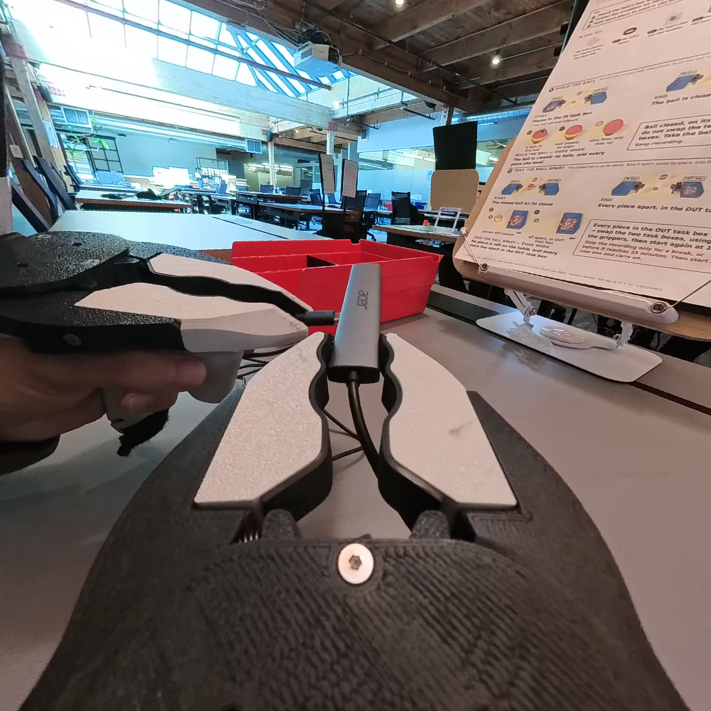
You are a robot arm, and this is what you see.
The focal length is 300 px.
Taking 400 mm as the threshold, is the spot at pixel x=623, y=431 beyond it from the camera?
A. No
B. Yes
A.
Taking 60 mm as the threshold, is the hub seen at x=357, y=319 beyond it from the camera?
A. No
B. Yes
B.
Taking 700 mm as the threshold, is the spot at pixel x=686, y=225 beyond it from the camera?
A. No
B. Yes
A.
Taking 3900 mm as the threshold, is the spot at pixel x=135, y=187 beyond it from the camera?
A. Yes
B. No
A.
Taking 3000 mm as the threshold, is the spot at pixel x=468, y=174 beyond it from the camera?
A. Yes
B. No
B.
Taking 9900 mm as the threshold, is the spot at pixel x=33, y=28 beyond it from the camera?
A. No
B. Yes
A.
